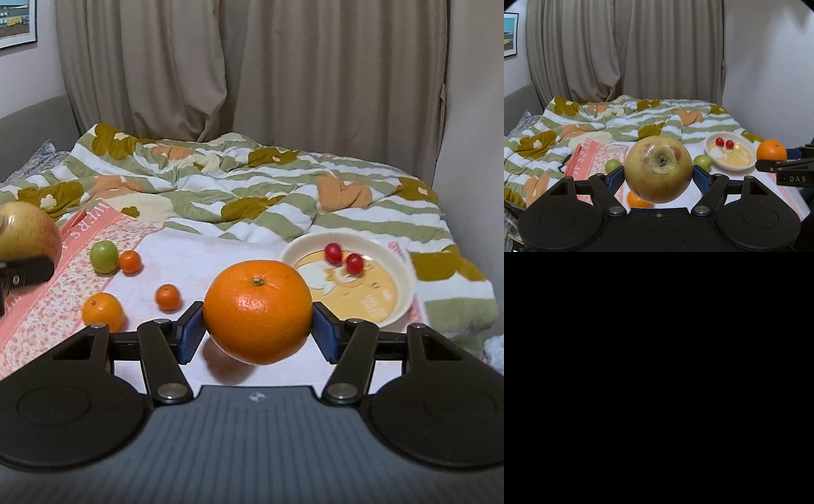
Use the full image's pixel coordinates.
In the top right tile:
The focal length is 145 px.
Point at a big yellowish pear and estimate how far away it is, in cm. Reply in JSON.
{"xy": [658, 169], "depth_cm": 11.7}
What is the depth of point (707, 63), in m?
1.377
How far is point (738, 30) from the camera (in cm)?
91.1
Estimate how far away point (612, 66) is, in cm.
120.3
